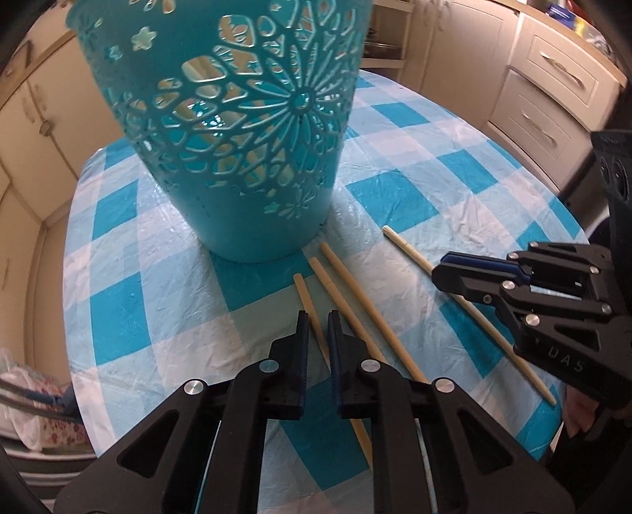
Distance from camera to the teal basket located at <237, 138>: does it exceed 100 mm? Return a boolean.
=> false
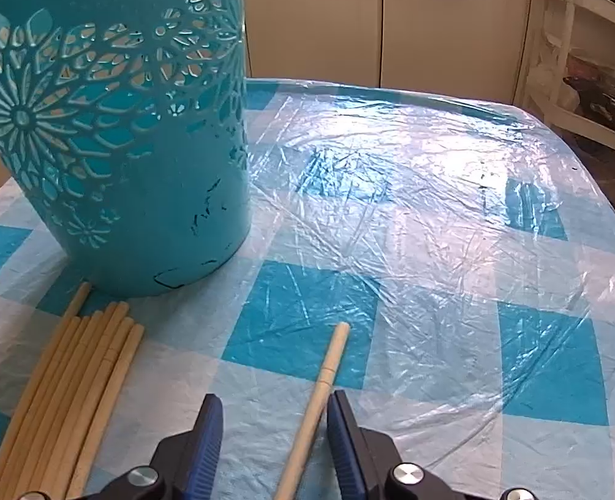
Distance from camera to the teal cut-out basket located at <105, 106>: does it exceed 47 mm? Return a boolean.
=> true
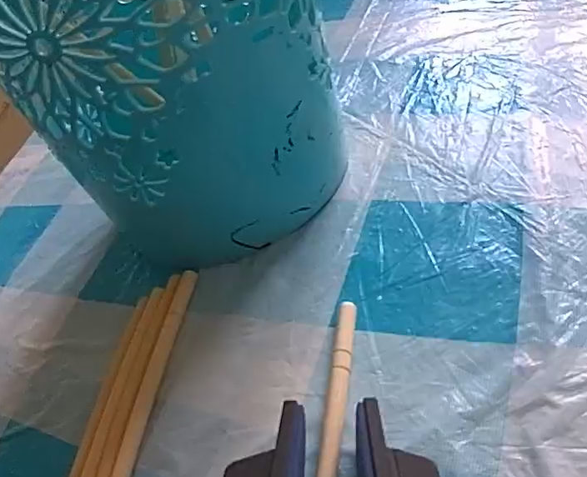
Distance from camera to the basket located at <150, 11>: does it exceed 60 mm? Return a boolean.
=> true
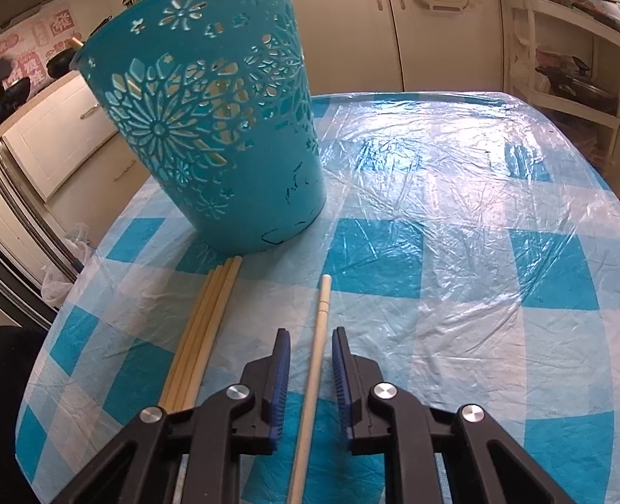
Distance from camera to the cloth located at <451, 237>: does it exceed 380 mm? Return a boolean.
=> false
